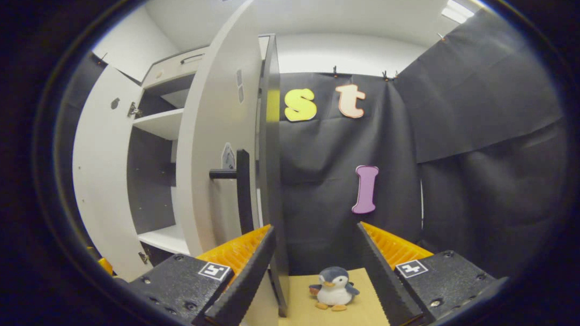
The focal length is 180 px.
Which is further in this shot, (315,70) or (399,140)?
(315,70)

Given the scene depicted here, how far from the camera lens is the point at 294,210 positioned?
2.918 feet

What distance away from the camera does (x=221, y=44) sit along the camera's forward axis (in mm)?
131

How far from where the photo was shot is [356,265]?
0.802 m

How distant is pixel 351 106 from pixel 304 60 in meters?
0.562

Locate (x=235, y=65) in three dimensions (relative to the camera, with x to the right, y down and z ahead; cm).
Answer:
(-8.1, -15.2, 19.4)

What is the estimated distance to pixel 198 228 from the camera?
11.0cm

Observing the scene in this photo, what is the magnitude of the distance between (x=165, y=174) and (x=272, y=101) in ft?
1.937

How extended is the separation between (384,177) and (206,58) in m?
0.958

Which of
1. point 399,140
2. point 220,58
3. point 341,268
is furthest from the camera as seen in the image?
point 399,140

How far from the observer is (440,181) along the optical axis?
636 mm

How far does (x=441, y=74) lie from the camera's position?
469 millimetres

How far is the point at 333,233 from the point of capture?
0.850m

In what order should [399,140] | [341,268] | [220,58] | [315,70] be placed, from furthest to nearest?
[315,70], [399,140], [341,268], [220,58]

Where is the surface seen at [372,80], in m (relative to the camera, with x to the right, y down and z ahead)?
(0.537, -0.634, 0.932)

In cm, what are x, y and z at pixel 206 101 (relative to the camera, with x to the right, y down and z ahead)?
(-7.8, -6.2, 13.3)

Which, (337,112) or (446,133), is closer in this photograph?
(446,133)

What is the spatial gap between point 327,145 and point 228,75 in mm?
778

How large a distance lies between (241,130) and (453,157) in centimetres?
90.4

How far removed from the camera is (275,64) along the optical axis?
0.497 m

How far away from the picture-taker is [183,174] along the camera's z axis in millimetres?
112

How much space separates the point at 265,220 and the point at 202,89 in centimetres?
30.8

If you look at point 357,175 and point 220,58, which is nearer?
point 220,58
